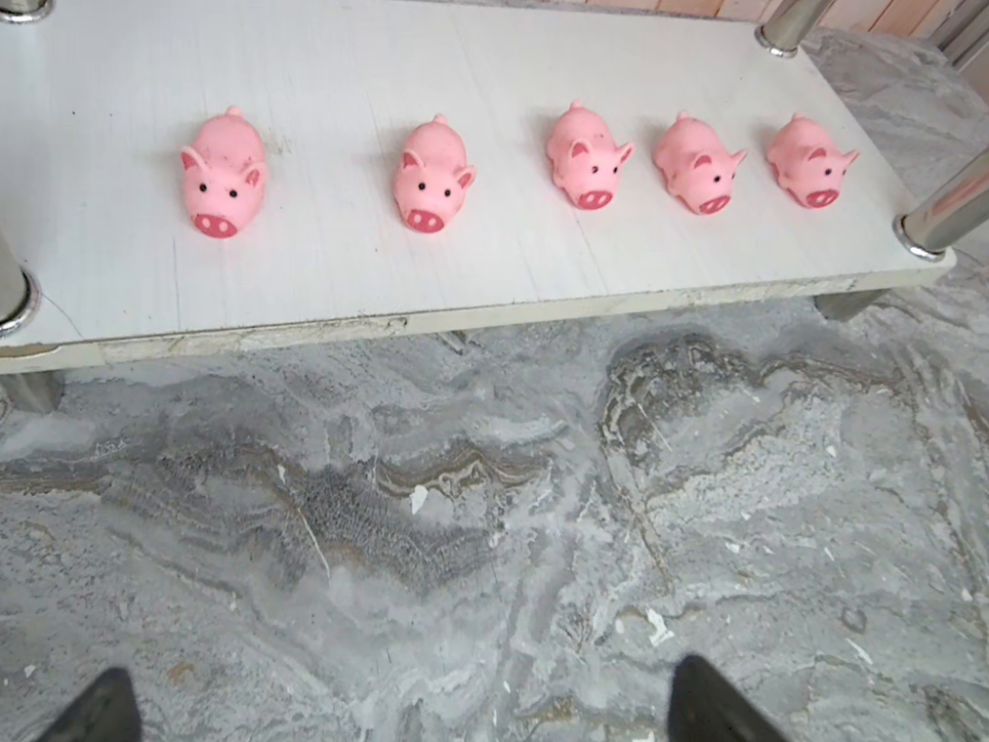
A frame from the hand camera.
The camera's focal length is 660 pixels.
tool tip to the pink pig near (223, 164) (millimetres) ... 199
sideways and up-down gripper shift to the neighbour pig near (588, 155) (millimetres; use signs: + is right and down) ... [84, -14]
